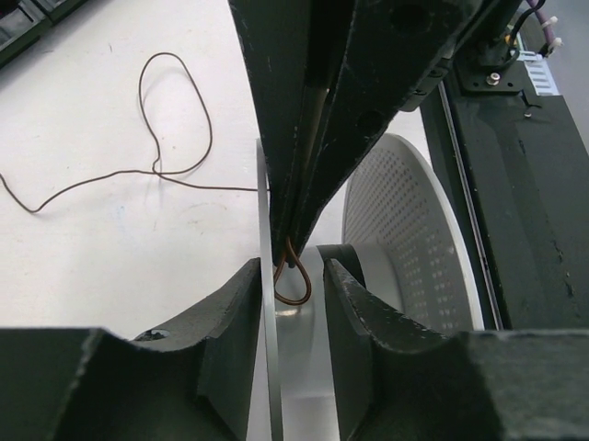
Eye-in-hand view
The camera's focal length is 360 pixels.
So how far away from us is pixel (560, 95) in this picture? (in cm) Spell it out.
forty-one centimetres
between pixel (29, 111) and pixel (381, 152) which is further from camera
pixel (29, 111)
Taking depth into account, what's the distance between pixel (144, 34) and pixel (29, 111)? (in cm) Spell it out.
fifteen centimetres
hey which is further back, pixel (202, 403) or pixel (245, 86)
pixel (245, 86)
